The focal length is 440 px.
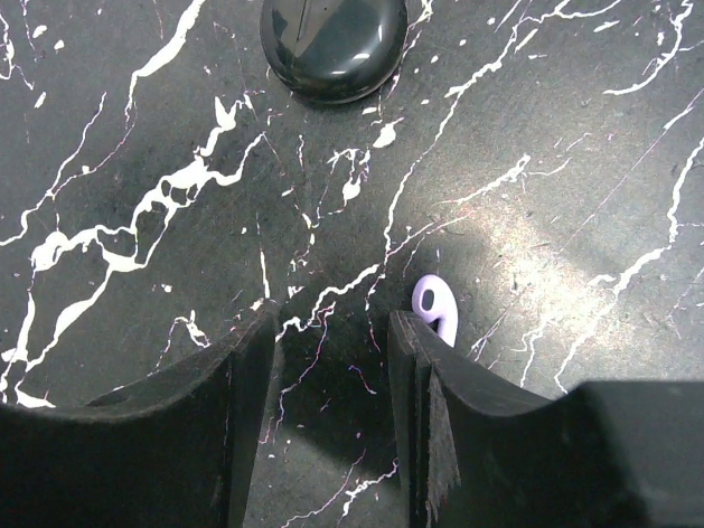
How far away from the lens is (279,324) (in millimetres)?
163

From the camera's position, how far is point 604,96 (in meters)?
0.140

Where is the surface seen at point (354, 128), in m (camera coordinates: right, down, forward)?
(0.001, -0.048, 0.157)

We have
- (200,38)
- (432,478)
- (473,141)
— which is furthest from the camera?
(200,38)

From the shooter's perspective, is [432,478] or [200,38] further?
[200,38]

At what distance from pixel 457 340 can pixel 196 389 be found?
9.6cm

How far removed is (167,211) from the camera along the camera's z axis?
17.3cm

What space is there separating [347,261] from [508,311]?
0.058m

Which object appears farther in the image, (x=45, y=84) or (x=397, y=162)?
(x=45, y=84)

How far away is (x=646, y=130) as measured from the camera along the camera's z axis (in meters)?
0.138

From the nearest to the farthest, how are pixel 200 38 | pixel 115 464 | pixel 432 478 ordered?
pixel 115 464 → pixel 432 478 → pixel 200 38

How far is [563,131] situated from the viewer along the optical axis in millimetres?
143

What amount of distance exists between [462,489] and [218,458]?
0.047 m

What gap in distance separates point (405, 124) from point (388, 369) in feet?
0.280

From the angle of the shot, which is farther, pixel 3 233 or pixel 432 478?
pixel 3 233

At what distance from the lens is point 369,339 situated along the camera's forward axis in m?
0.156

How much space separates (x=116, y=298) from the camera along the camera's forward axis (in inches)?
6.99

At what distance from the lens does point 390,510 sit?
155 millimetres

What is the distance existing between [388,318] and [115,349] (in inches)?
4.42

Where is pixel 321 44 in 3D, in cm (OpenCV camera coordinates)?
(-0.9, -6.9, 13.9)

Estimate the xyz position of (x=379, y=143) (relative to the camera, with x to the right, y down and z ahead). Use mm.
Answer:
(10, -42, 155)

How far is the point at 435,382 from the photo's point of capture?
0.274ft

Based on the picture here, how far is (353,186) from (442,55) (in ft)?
0.177
